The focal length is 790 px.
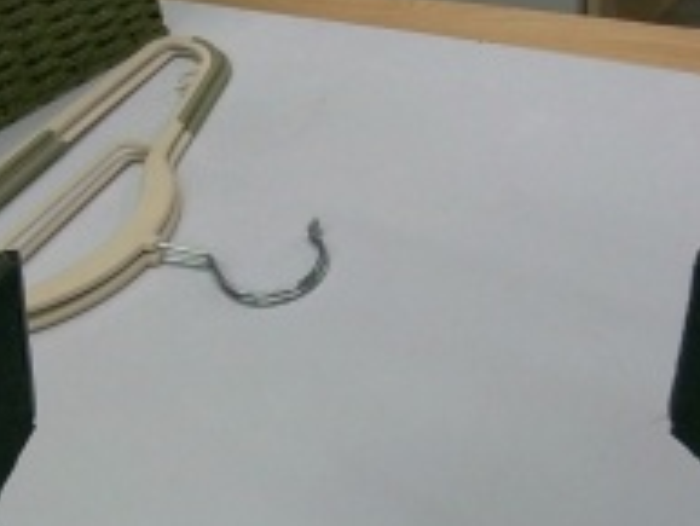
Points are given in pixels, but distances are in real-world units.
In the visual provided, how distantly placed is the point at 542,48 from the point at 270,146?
7.42 inches

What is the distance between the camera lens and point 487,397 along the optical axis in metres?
0.26

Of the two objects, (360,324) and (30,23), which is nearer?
(360,324)

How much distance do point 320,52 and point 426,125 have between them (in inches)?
4.81

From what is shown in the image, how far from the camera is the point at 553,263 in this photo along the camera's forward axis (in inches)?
12.29

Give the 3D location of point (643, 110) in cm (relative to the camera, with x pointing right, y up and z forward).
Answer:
(14.0, 7.3, 38.8)

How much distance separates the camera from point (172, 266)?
34.3 centimetres

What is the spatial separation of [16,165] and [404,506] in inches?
11.71

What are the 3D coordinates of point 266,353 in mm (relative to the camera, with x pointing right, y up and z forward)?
(-31, -34, 293)

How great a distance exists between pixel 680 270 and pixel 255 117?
238 millimetres

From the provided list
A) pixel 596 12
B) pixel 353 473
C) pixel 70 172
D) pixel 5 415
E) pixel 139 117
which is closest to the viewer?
pixel 5 415

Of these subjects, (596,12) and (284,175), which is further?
(596,12)

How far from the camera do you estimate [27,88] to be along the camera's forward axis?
479mm

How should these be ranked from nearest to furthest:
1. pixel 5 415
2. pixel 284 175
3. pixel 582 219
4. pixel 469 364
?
pixel 5 415
pixel 469 364
pixel 582 219
pixel 284 175

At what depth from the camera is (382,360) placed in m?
0.28

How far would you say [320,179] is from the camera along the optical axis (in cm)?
38.1

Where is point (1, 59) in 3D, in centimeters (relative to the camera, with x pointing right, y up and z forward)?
(-21.3, 12.4, 46.0)

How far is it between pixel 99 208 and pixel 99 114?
0.338 ft

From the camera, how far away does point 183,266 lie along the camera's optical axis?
342mm

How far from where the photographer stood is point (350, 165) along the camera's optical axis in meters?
0.39

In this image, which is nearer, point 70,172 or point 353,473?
point 353,473

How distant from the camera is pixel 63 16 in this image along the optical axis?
484mm
